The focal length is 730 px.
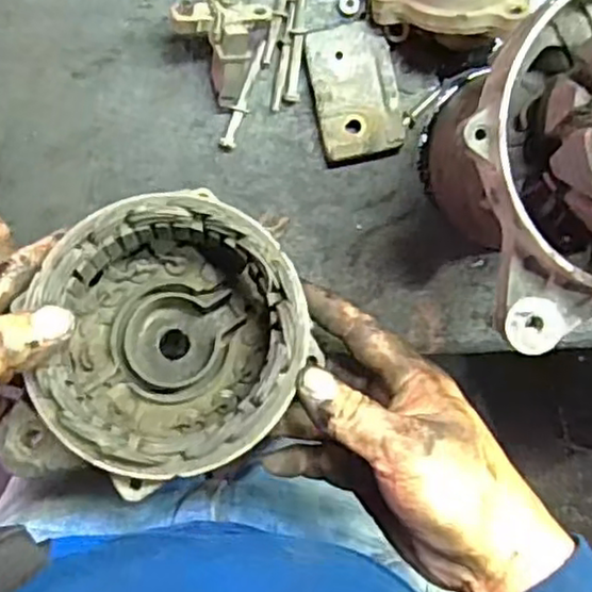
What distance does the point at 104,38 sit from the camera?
42.5cm

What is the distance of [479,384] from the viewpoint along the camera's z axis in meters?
1.212

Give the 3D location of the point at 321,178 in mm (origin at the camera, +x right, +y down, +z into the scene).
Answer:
(15, -74, 444)

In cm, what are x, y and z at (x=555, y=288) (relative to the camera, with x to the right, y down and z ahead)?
(10.8, -0.5, 30.4)

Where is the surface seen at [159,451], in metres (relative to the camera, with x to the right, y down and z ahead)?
(-0.059, 0.065, 0.325)

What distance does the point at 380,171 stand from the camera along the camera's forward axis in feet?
1.463

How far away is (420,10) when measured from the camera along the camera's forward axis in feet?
1.249

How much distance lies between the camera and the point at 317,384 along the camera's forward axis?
0.340 m

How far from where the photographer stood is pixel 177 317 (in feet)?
1.362

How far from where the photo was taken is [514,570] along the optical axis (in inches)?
12.85

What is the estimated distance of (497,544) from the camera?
0.325 meters

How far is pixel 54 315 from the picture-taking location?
0.315m
